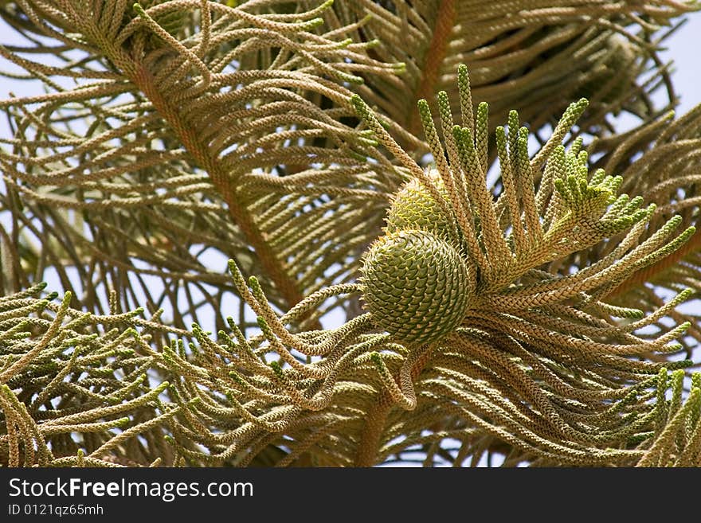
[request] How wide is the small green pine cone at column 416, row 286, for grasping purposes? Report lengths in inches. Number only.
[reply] 3.9
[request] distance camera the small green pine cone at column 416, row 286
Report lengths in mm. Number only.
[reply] 1341
